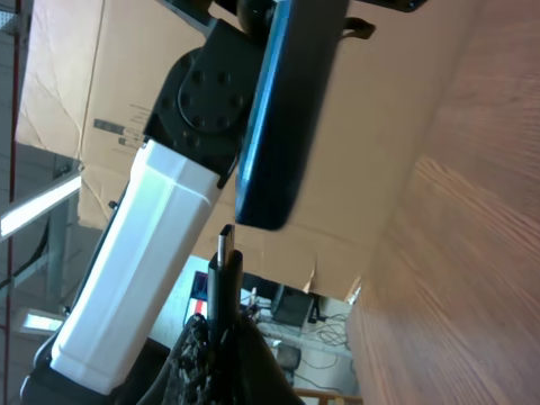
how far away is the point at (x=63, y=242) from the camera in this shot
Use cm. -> 353.6 centimeters
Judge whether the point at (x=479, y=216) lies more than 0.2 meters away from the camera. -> yes
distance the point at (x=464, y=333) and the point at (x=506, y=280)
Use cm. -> 8.6 centimeters
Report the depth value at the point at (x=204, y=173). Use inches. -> 8.4 inches
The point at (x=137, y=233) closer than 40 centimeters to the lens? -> yes
